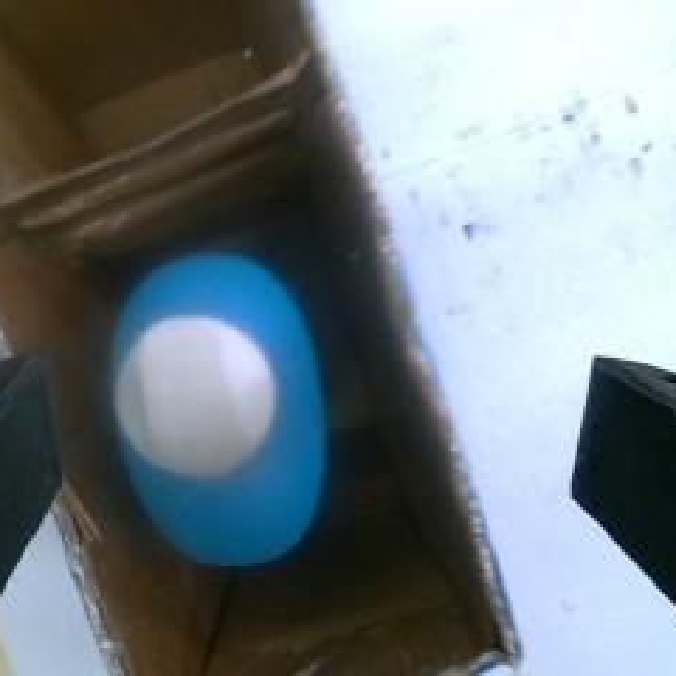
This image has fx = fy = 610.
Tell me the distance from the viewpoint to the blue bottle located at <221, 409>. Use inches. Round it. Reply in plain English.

From the viewpoint of this photo, the blue bottle located at <221, 409> is 5 in away.

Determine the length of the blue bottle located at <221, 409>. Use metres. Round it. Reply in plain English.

The span of the blue bottle located at <221, 409> along its longest direction is 0.08 m.

